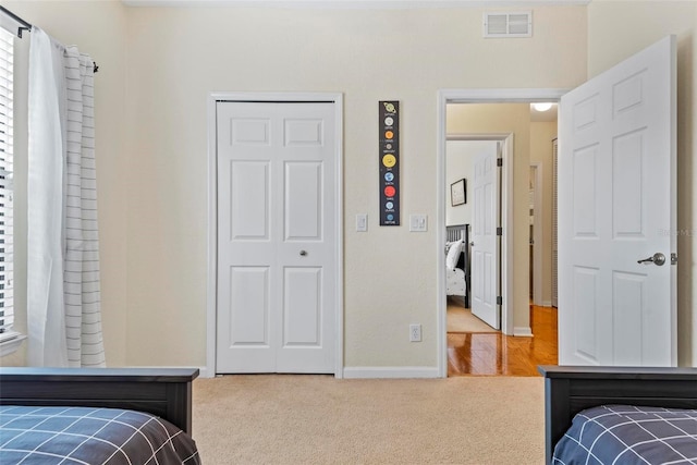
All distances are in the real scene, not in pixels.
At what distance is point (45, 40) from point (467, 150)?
14.2 ft

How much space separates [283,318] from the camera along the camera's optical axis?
2.87 m

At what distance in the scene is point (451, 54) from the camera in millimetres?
2836

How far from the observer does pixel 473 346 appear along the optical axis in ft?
11.8

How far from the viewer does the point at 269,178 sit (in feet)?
9.41

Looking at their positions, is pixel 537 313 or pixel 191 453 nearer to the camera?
pixel 191 453

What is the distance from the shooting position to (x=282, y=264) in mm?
2871

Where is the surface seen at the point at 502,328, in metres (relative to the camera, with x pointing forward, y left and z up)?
(4.11, -1.56, -0.97)

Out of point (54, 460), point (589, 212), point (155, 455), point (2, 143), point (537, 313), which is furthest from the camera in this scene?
point (537, 313)

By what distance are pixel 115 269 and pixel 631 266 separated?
315 cm

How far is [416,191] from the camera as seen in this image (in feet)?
9.35

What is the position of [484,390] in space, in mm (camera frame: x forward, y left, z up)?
(2588, -864, -1007)

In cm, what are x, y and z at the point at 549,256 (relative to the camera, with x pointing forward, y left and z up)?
(578, -286, -34)

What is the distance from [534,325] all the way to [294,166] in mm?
3360

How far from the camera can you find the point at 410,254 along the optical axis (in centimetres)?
285

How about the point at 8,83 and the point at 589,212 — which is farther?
the point at 589,212

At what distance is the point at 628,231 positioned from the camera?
2.19m

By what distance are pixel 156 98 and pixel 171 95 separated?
11 centimetres

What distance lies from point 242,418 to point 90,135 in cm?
178

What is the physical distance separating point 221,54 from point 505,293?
330cm

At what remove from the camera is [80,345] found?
2154 mm

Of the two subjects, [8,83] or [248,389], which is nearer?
[8,83]

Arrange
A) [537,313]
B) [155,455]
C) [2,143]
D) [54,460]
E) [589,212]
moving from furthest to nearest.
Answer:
[537,313] → [589,212] → [2,143] → [155,455] → [54,460]
